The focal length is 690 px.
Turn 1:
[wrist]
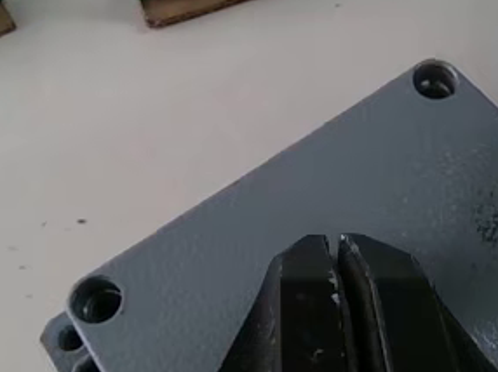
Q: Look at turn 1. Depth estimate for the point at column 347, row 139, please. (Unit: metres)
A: 0.116
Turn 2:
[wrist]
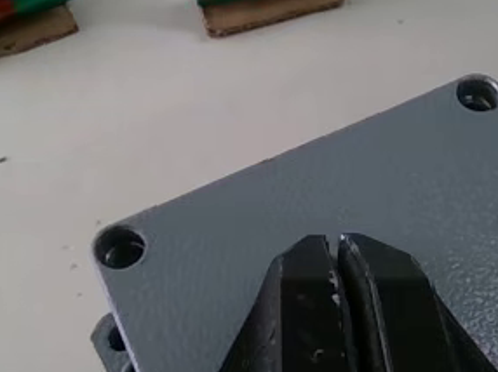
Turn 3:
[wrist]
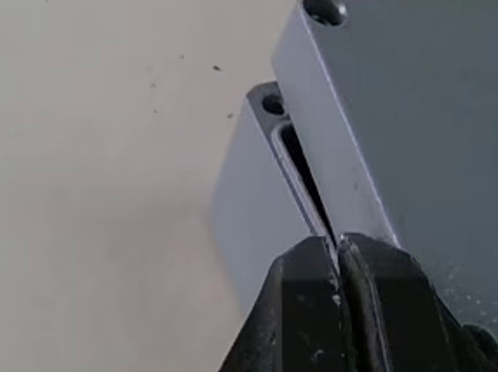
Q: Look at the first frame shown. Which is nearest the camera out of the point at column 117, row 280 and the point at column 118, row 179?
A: point at column 117, row 280
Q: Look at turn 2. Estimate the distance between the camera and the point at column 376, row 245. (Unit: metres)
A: 0.099
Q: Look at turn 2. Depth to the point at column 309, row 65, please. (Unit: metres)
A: 0.201
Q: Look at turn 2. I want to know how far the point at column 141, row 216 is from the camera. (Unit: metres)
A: 0.112
